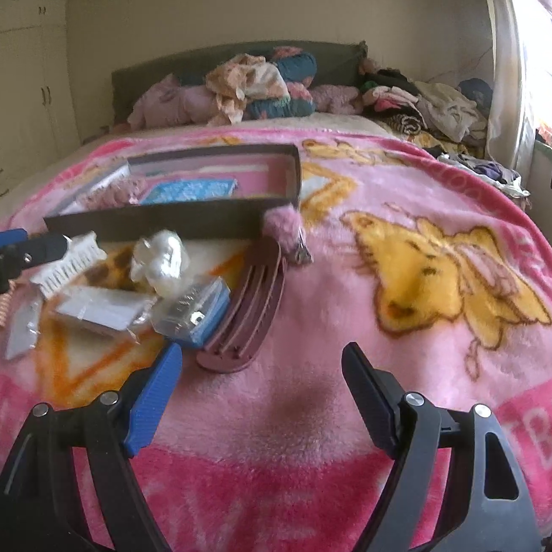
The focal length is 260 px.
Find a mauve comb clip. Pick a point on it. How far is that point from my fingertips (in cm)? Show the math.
Where the fingertips would meet: at (264, 350), depth ~ 12.9 cm
Mauve comb clip: at (234, 345), depth ~ 13.5 cm
Forward = object depth - fingertip depth = 13.5 - 12.9 = 0.6 cm
Right of the fingertips ~ -1.6 cm
Down from the fingertips ~ -0.1 cm
Distance = sqrt(forward**2 + right**2 + down**2) = sqrt(0.6**2 + (-1.6)**2 + (-0.1)**2) = 1.7 cm
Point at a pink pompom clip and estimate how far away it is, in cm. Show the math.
Position in the image: (284, 223)
Edge pixels: (277, 207), (291, 261)
Span in the image = sqrt((291 - 277)**2 + (261 - 207)**2) = 56 px
Physical span ~ 4.2 cm
Distance from the camera = focal length * physical span / span in the image = 260 * 4.2 / 56 = 19.5 cm
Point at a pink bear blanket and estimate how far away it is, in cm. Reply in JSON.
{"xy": [428, 269], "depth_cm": 16.7}
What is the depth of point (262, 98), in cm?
98.9
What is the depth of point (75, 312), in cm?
14.4
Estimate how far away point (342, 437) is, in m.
0.098
